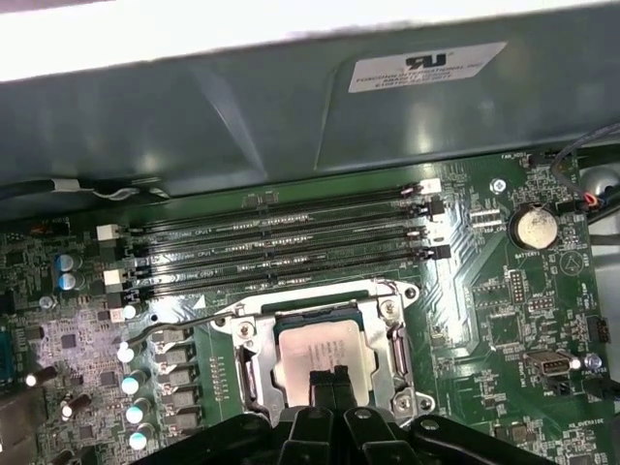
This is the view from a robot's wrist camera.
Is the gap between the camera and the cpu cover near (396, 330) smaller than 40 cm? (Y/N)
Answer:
Y
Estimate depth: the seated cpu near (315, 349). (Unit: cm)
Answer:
18.1 cm
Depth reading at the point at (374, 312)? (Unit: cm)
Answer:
18.3 cm
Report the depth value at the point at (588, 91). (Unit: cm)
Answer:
11.5 cm
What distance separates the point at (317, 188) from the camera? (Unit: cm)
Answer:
18.8 cm
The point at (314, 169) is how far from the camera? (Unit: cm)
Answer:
17.3 cm
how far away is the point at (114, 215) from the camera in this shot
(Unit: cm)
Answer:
18.7 cm
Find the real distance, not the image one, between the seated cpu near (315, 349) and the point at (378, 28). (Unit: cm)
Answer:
15.9 cm
